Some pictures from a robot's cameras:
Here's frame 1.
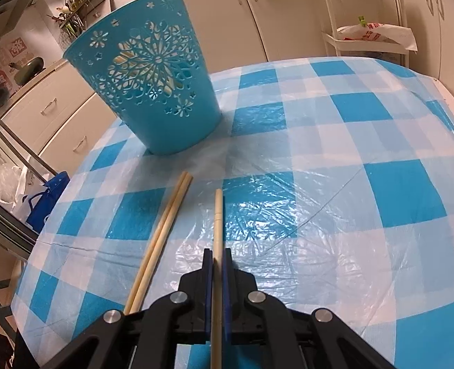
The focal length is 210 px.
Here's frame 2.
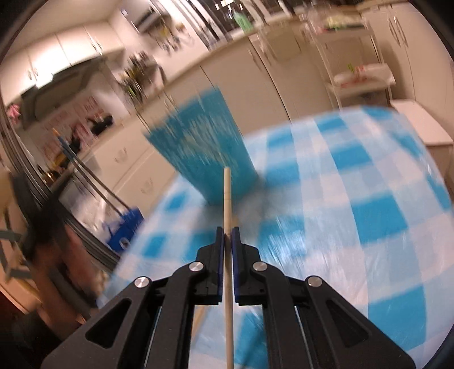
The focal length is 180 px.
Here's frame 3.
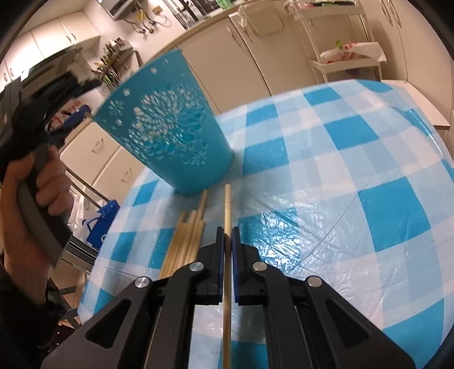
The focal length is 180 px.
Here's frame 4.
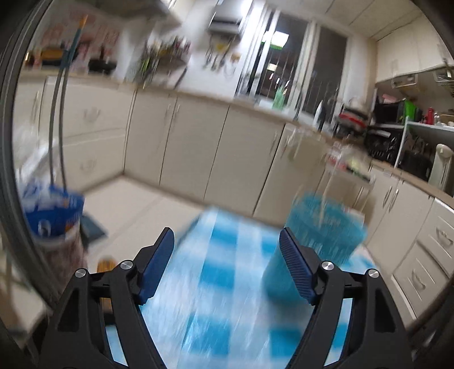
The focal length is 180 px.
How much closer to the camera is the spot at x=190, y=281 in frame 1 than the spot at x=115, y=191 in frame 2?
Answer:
100.1 centimetres
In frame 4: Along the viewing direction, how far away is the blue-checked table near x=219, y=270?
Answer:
27.2 centimetres
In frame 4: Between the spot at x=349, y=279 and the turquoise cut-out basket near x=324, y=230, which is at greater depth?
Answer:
The turquoise cut-out basket near x=324, y=230
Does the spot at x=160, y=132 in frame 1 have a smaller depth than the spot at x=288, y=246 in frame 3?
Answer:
Nope
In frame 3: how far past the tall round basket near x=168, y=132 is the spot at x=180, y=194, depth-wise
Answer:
8.4 centimetres
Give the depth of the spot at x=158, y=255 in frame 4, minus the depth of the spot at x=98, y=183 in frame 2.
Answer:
-69.8 centimetres
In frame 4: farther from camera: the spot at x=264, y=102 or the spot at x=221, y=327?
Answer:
The spot at x=264, y=102
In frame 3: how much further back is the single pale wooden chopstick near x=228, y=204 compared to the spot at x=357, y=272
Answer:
6.7 centimetres
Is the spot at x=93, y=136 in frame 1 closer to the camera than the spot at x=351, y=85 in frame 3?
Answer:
Nope
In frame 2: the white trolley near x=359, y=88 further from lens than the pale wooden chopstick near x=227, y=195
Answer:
Yep
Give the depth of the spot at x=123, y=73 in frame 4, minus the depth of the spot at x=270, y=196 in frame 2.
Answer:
113.9 centimetres
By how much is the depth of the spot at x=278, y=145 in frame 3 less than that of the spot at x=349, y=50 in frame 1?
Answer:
39.6 centimetres
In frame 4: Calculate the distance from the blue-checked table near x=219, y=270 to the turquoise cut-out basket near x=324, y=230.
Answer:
18.3 centimetres
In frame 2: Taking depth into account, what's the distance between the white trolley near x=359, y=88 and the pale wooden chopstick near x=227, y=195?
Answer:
90.5 centimetres
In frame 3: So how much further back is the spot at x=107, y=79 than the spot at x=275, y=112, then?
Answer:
99.5 centimetres
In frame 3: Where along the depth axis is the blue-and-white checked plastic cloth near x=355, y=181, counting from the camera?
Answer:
12.6 centimetres
